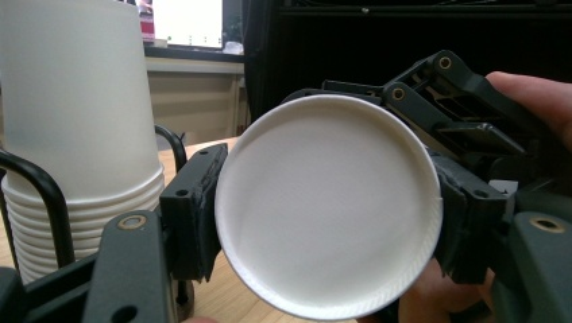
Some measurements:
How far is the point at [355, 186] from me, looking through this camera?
The estimated depth of the point at [355, 186] from the camera is 0.08 m.
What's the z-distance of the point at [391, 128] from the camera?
The distance between the lens and the point at [391, 128] is 0.08 m.
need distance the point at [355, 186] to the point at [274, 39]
The distance separating the point at [355, 186] and the point at [274, 39] is roughly 1.47 m.
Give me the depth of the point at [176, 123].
The distance from the camera to the point at [176, 123] comes out to 1.71 m.
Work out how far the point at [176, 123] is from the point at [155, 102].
The distance from the point at [176, 123] to the point at [155, 102] is 0.17 m.
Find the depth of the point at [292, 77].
The point at [292, 77] lies at roughly 1.53 m from the camera.
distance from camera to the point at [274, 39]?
In this image, the depth of the point at [274, 39] is roughly 1.43 m.
